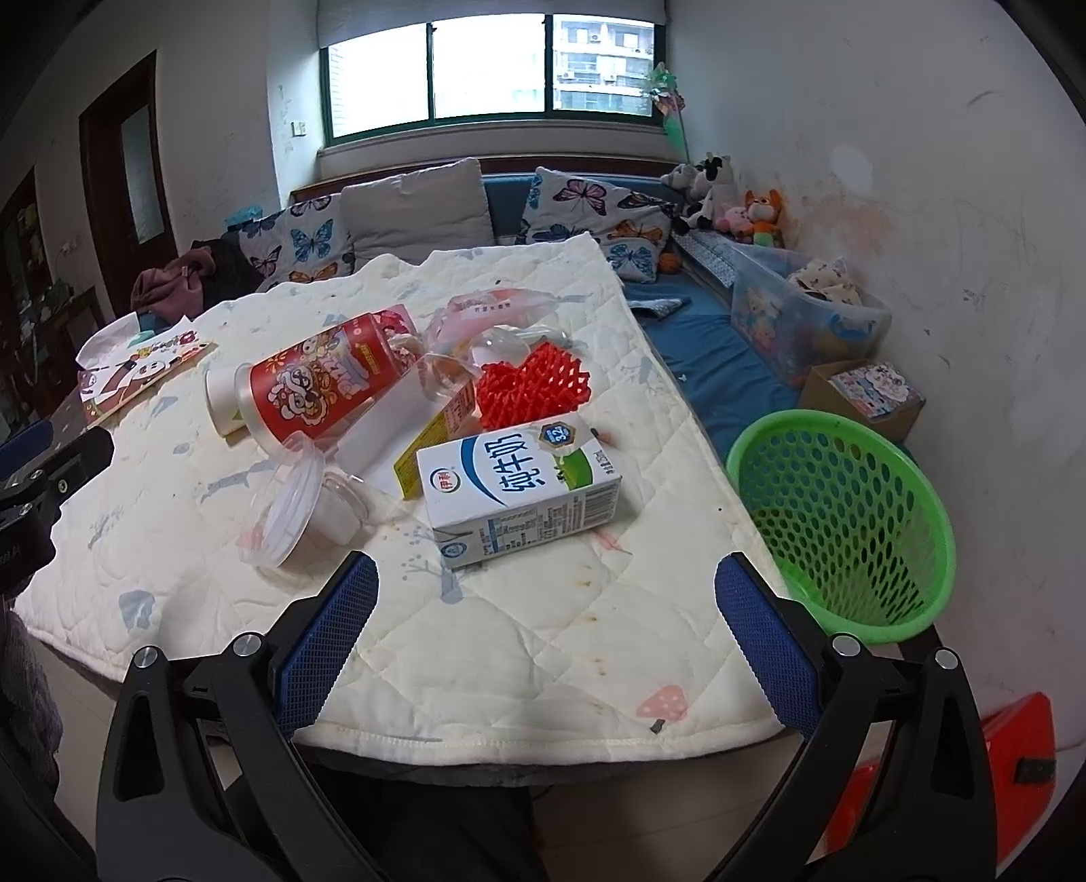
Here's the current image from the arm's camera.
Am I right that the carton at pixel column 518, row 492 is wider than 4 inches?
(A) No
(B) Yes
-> A
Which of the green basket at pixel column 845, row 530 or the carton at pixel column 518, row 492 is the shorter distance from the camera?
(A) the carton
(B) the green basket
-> A
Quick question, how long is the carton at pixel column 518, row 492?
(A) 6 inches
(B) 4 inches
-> B
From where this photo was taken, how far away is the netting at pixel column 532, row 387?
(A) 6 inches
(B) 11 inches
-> B
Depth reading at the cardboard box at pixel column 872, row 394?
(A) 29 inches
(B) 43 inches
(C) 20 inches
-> A
